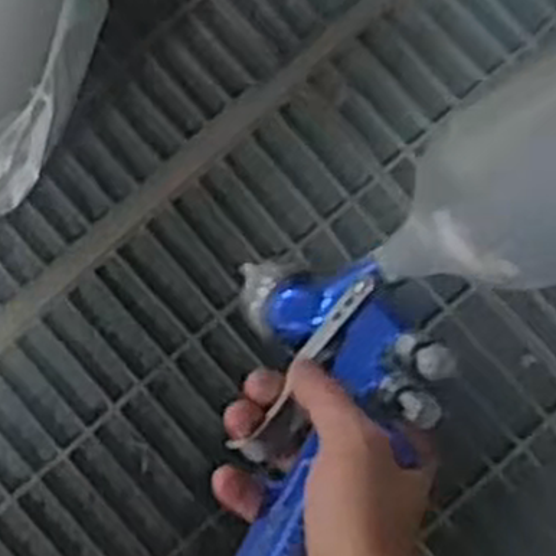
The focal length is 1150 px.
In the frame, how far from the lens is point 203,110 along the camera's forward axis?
4.799 ft

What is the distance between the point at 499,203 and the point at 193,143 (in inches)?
39.30

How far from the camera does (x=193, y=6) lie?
4.838 ft

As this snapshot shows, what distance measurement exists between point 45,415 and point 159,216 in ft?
0.944

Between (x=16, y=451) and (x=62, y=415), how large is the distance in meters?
0.074

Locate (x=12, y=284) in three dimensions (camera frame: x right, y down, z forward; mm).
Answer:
(-336, 8, 1438)

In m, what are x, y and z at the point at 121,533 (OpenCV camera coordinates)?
(-0.193, 0.316, 1.402)

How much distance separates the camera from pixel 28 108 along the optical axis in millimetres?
1039

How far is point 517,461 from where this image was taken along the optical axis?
1.411 m

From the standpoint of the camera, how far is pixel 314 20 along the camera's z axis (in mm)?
1461

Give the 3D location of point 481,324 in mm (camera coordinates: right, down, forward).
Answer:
(248, 58, 1428)

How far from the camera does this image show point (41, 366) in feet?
4.686

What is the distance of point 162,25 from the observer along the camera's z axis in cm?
147.9

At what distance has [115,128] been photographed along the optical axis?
147.3 cm

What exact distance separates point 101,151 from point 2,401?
0.341 m

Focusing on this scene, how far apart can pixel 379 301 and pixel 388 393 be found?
0.149 ft

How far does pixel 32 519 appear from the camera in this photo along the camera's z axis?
1.415m
